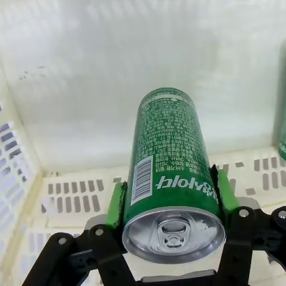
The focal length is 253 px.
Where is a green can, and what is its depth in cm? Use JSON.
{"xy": [172, 154], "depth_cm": 13.5}
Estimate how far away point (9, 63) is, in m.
0.238
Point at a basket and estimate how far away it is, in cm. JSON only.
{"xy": [148, 56], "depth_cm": 24.4}
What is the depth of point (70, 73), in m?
0.249
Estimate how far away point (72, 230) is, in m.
0.237
